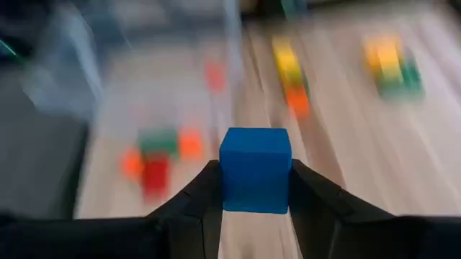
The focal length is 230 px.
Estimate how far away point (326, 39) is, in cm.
46.8
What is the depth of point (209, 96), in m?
0.428
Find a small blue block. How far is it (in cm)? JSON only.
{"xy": [255, 150], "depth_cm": 9.4}
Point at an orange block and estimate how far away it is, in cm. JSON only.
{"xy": [191, 143], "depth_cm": 38.5}
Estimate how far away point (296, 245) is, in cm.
30.1
